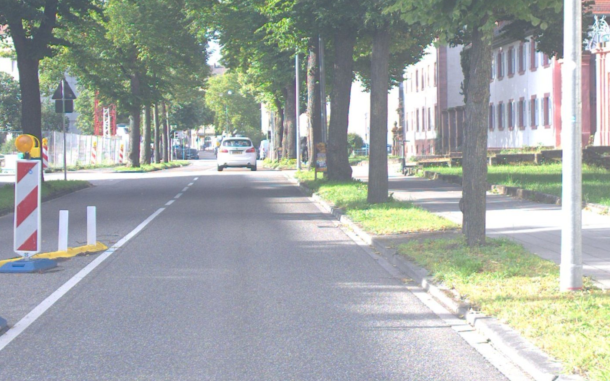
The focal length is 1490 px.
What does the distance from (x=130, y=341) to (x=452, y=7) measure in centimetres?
788

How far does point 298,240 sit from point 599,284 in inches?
326

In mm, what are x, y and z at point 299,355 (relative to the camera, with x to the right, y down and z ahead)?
(-36, 1153, 10500)

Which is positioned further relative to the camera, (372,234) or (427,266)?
(372,234)

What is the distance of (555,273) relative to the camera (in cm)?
1453

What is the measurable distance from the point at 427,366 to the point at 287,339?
1.62 metres

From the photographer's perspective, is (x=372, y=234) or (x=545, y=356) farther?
(x=372, y=234)

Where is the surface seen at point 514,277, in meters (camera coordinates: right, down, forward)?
(2.04, 0.84, 14.49)

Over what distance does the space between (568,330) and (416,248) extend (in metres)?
7.95

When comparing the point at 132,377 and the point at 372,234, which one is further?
the point at 372,234

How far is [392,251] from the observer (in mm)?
19685

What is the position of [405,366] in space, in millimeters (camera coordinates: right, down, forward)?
(679, 1176, 10059)

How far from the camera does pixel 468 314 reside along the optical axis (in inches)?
509

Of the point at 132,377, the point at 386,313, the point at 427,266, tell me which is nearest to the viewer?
the point at 132,377

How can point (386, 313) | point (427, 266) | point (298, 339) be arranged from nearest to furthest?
point (298, 339)
point (386, 313)
point (427, 266)

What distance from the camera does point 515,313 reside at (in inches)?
460

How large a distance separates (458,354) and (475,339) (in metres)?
0.73

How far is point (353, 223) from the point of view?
25749 millimetres

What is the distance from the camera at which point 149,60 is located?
258 feet

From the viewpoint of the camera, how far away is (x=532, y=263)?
15.5 meters

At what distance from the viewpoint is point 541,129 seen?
255 ft

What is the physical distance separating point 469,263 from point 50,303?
4.79 meters

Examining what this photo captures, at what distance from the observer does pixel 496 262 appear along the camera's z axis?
15.9 meters
